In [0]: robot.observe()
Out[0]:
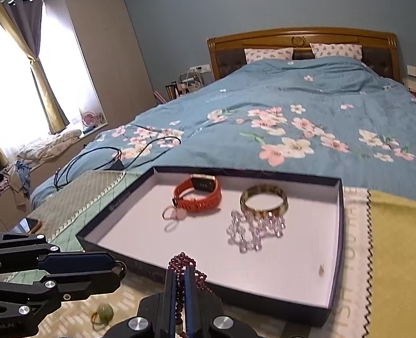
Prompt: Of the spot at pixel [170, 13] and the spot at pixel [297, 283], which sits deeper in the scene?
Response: spot at pixel [170, 13]

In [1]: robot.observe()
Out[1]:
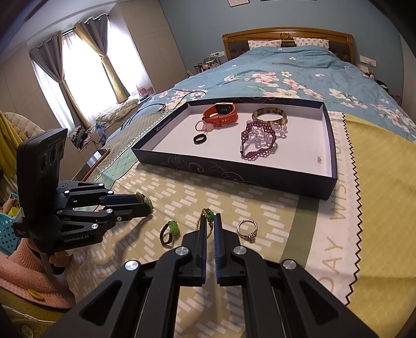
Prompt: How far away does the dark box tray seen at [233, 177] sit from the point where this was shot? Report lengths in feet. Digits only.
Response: 0.6

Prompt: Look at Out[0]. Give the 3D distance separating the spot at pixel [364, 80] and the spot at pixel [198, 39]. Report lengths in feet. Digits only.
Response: 5.6

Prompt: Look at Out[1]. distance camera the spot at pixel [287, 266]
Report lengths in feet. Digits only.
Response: 0.2

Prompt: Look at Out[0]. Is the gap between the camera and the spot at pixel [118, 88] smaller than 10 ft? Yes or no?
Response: Yes

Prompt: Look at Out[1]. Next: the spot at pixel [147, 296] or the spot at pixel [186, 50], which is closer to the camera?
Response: spot at pixel [147, 296]

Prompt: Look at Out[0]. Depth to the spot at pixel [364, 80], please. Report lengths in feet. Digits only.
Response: 4.4

